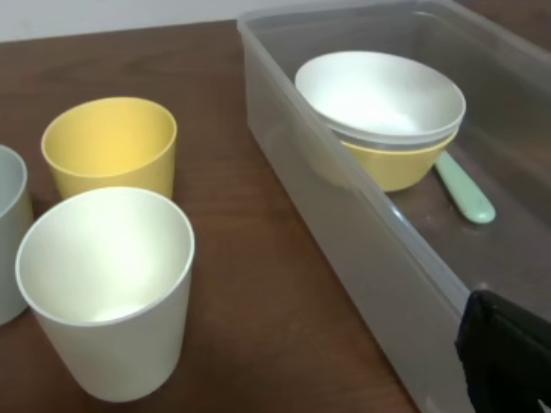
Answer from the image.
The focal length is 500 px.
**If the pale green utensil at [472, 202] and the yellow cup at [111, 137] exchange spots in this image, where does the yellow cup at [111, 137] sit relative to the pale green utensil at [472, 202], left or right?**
right

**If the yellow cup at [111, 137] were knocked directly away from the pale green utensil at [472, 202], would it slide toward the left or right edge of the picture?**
left

